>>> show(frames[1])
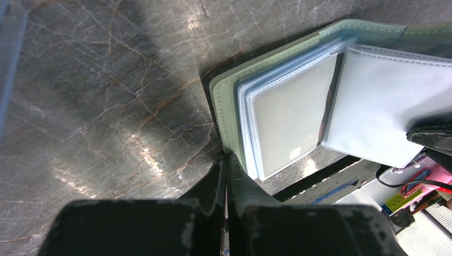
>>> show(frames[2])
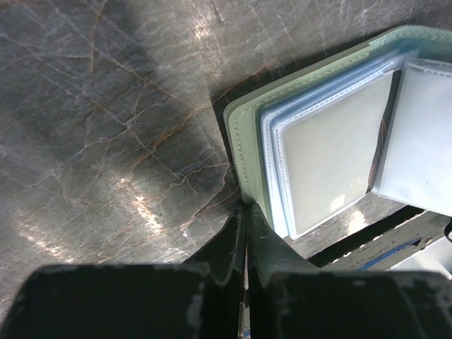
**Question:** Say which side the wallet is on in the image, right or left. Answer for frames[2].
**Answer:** right

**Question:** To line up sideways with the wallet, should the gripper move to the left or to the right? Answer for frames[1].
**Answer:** right

